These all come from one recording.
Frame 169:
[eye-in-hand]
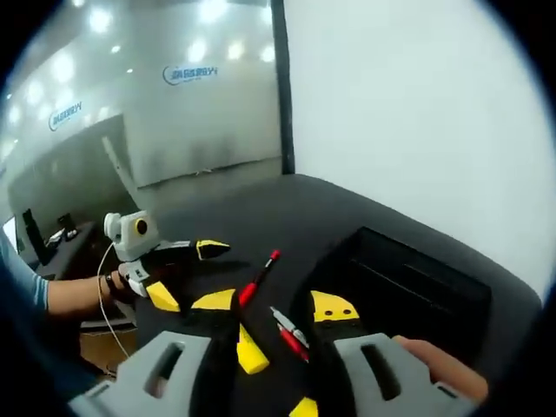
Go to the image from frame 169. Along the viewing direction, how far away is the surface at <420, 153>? 35.9 centimetres
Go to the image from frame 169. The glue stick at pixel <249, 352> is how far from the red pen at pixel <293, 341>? 5.5 centimetres
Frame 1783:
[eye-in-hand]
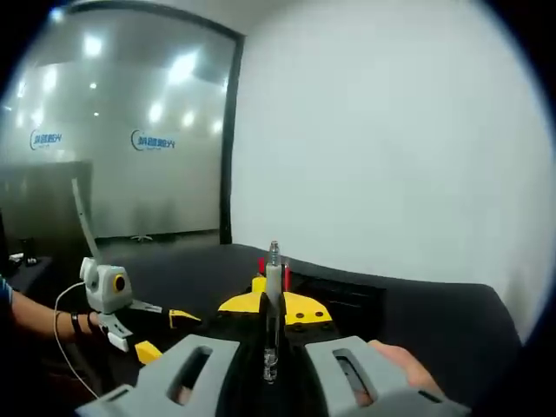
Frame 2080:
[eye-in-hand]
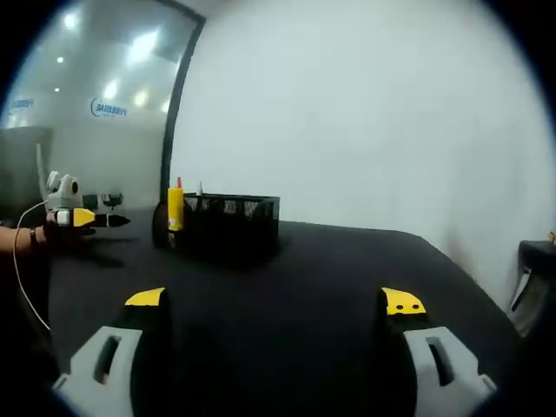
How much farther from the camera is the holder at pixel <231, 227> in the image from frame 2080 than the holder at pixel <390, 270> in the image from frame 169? 15.6 centimetres
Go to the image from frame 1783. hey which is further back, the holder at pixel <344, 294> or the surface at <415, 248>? the surface at <415, 248>
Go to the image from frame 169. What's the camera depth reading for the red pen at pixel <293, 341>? 17.6 centimetres
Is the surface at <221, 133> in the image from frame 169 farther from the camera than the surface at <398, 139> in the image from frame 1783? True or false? true
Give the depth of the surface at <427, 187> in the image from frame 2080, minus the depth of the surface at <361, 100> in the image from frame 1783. -7.0 centimetres
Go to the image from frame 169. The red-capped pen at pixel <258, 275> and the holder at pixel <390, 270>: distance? 20.5 centimetres
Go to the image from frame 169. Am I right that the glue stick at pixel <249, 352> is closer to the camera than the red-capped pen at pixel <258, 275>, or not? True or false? true
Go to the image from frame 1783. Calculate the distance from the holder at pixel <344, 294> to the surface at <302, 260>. 45.4 centimetres
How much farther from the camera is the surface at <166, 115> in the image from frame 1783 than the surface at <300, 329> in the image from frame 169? 53.6 centimetres
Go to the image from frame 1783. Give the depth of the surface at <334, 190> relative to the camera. 61.4 centimetres
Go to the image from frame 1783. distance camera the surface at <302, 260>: 70.5 centimetres
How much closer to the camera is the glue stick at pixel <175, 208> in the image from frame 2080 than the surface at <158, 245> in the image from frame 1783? 45.8 centimetres
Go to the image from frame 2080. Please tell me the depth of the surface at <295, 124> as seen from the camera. 63.2 centimetres
